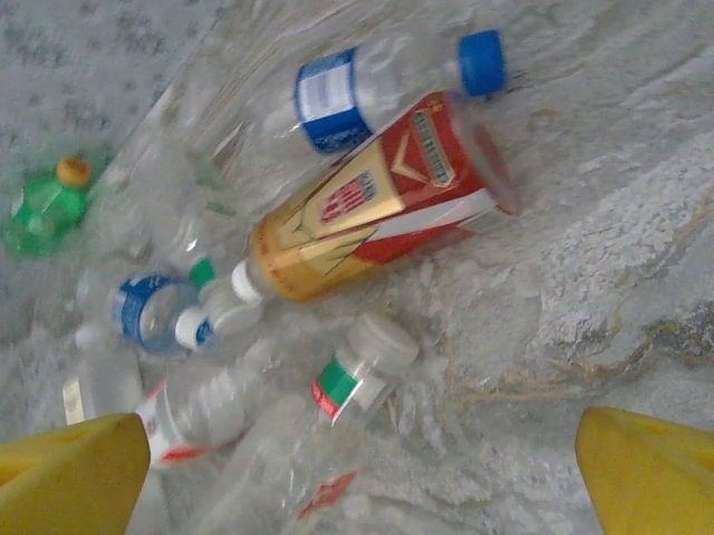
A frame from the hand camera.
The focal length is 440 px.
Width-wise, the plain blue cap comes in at two centimetres.
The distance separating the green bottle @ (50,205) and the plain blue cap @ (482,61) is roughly forty-eight centimetres.
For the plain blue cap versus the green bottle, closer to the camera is the plain blue cap.
